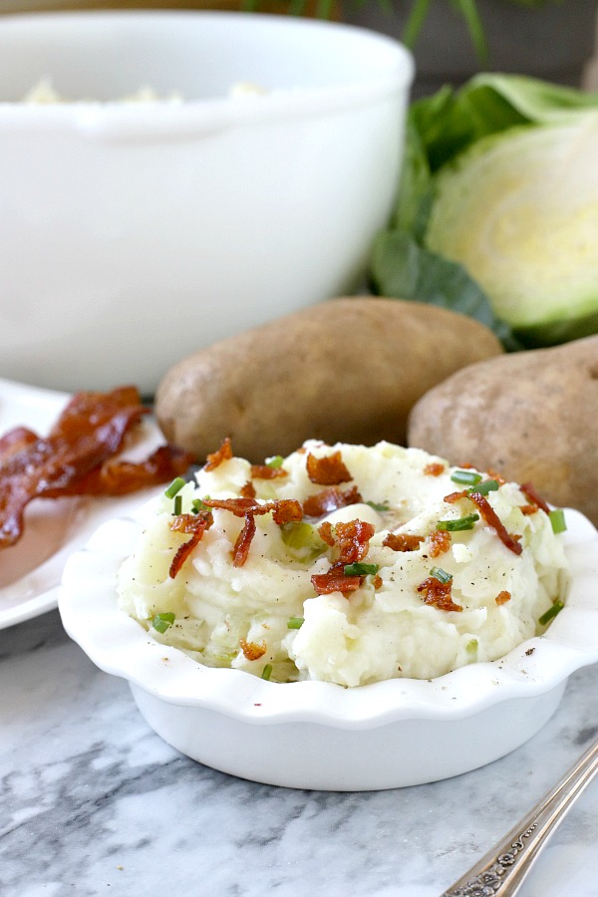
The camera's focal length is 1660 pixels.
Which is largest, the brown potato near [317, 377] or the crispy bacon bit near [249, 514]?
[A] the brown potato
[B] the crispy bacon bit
A

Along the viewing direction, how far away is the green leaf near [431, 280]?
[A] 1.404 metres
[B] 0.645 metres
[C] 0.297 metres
B

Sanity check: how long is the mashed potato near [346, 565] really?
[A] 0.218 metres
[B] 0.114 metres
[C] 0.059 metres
B

